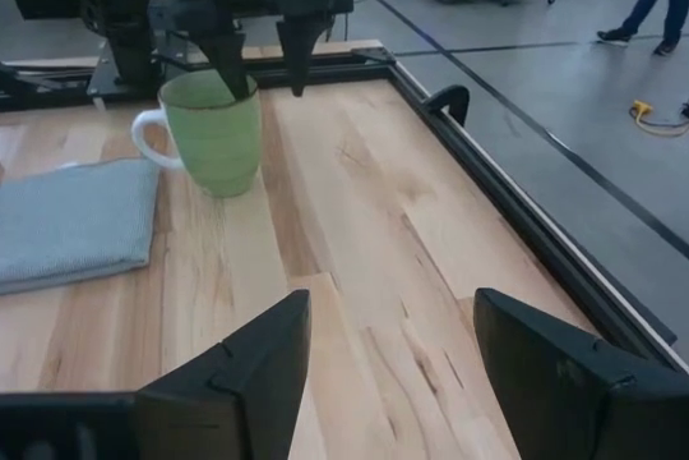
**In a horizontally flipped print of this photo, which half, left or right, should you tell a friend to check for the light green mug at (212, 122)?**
Right

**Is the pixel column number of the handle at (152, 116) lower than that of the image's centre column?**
Yes

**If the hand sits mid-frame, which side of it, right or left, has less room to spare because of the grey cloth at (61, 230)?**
Left

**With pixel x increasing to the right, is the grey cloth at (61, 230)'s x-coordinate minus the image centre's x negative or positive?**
Negative

